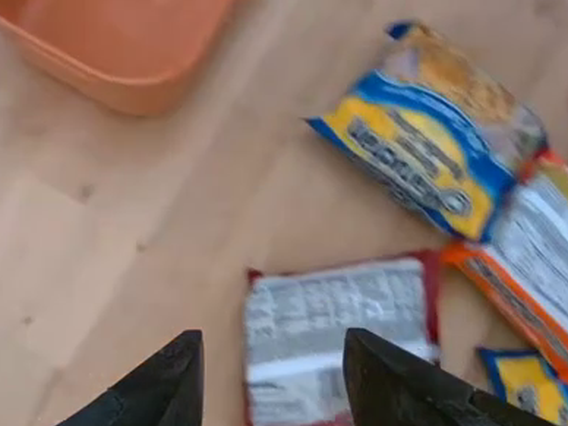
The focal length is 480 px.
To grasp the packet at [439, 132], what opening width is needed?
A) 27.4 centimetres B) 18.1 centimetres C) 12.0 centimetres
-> C
